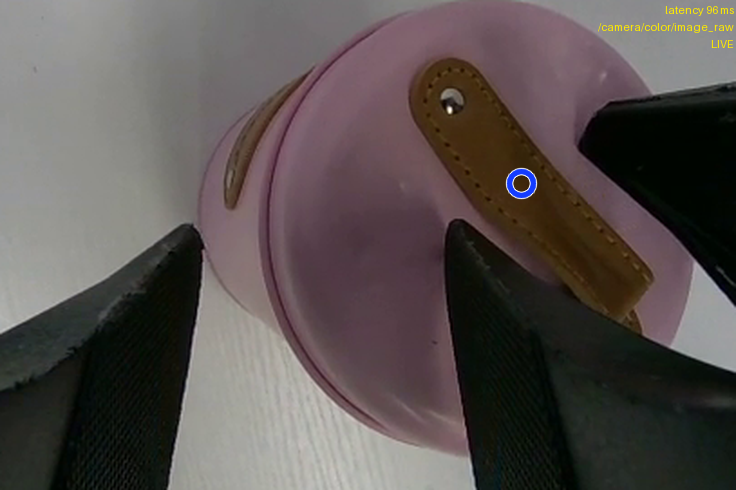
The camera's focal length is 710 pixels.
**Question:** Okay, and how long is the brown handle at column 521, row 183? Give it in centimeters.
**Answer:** Around 7 cm.

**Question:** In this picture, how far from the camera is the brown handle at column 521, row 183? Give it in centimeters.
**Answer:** Around 15 cm.

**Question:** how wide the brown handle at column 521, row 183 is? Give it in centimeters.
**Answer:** Around 2 cm.

